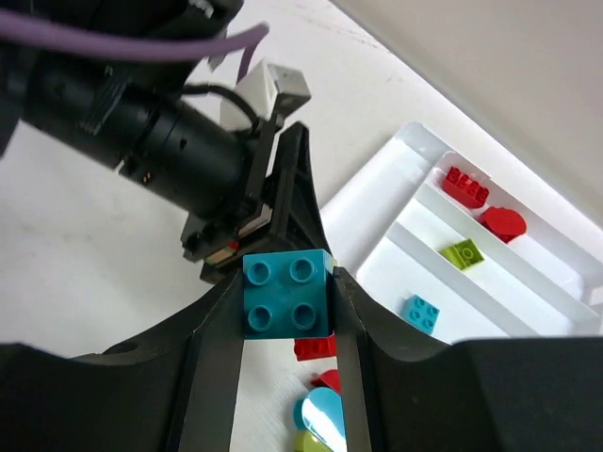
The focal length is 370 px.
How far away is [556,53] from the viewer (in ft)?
1.67

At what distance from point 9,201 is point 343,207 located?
35.0 cm

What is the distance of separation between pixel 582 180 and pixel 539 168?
62mm

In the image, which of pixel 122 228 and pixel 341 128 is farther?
pixel 341 128

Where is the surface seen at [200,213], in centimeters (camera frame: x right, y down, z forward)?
(-6.3, -0.9, 22.9)

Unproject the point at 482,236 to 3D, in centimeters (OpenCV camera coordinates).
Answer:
(22.5, 1.0, 46.4)

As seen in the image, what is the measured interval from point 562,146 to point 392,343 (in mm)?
639

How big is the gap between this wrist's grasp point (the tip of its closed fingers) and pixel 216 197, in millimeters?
92

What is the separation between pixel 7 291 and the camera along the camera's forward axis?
32.1cm

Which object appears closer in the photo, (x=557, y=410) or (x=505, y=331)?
(x=557, y=410)

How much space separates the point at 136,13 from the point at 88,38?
0.82 inches

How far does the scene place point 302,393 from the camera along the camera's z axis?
13.48 inches

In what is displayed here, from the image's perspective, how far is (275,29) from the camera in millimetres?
604

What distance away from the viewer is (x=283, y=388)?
340 mm

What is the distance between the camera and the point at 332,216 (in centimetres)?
44.6

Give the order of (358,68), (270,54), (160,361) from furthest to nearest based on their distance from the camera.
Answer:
1. (358,68)
2. (270,54)
3. (160,361)

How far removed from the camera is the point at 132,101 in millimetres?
183

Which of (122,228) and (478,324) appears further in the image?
(478,324)

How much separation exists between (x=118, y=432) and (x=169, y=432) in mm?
16

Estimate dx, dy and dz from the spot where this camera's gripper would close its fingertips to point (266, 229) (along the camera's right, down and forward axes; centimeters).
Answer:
(-1.5, -1.9, 5.2)

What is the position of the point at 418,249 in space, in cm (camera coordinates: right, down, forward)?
(13.3, 2.4, 43.0)

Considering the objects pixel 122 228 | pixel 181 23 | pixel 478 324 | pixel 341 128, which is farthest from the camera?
pixel 341 128

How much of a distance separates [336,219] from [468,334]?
7.74 inches

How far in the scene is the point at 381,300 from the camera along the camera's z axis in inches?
15.97

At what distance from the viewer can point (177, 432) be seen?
0.223 feet

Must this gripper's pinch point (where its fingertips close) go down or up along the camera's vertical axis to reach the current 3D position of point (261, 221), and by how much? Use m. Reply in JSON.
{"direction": "up", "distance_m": 0.023}

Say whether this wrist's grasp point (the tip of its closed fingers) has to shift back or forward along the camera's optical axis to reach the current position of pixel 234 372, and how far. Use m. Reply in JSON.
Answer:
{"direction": "back", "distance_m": 0.032}
